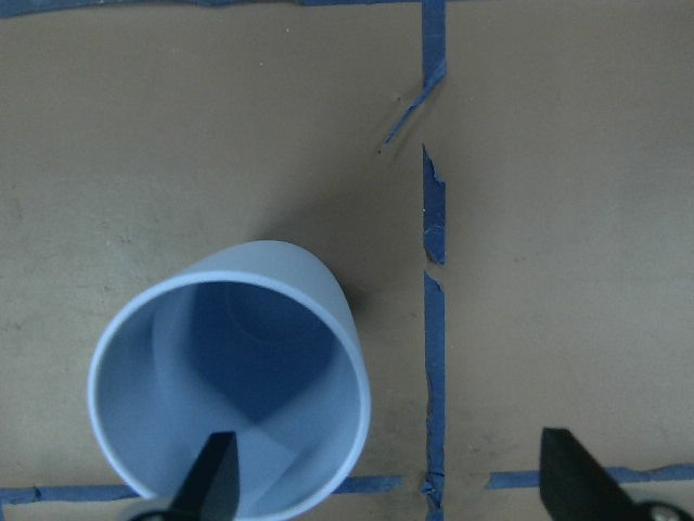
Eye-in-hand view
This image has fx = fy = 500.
The camera sees the point at (386, 234) at a depth of 0.23 m.
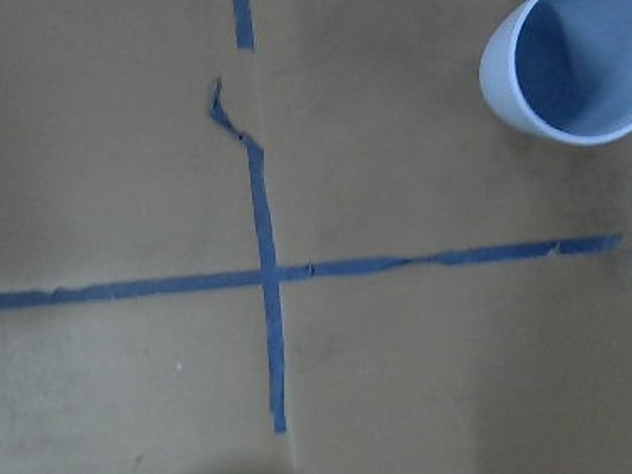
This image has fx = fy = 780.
The camera sees the point at (219, 57) at a depth of 0.46 m.
